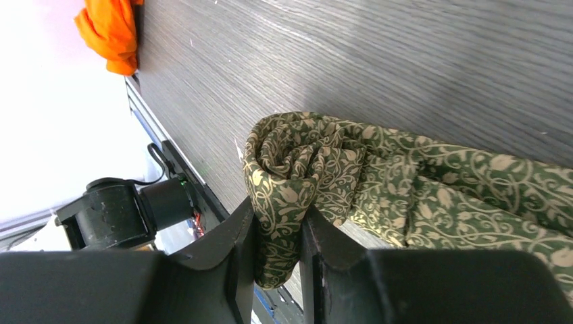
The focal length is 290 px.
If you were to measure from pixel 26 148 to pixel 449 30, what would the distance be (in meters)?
0.688

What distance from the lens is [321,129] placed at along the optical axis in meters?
0.146

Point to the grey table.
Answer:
(405, 61)

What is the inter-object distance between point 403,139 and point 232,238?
0.289 feet

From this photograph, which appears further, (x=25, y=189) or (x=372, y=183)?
(x=25, y=189)

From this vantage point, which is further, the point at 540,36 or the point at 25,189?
the point at 25,189

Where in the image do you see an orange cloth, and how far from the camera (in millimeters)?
(111, 33), 367 millimeters

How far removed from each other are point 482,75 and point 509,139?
0.025 meters

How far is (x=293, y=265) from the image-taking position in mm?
119

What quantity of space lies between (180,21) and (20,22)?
0.323 m

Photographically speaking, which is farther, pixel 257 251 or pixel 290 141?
pixel 290 141

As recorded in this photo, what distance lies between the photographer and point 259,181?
0.352 feet

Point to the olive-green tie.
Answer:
(378, 182)

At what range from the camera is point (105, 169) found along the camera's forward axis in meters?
0.661

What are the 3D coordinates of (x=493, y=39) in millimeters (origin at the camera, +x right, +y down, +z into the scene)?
(72, -43, 98)

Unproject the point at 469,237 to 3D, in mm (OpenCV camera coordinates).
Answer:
(70, 27, 109)

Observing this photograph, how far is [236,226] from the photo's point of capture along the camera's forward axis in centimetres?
9.9

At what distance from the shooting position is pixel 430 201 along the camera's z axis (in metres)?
0.119

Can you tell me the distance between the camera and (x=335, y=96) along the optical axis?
162 mm

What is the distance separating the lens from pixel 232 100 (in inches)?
10.09
